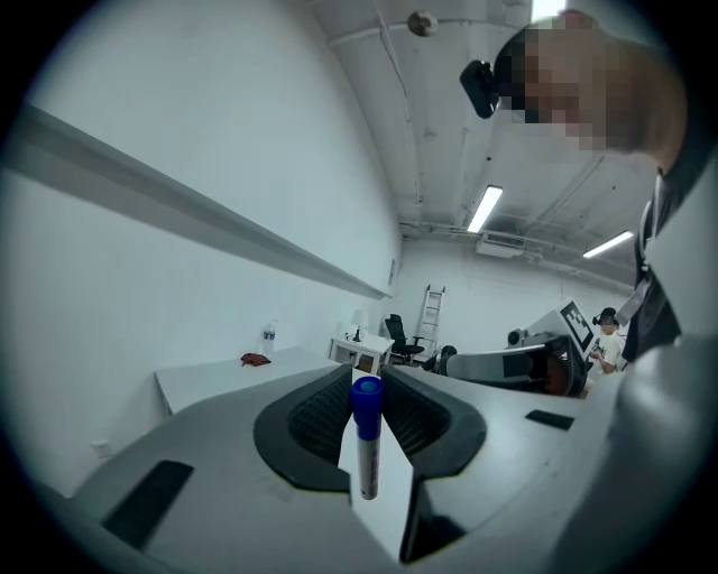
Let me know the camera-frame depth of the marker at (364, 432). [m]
I'd estimate 0.097 m.
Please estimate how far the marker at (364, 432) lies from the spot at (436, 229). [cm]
Approximately 399.3 cm.
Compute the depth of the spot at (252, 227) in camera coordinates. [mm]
The spot at (252, 227) sits about 669 mm away.
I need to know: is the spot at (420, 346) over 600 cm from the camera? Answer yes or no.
No
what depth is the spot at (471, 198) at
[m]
About 2.392 m.
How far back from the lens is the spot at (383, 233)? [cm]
It's roughly 243.2 cm from the lens.
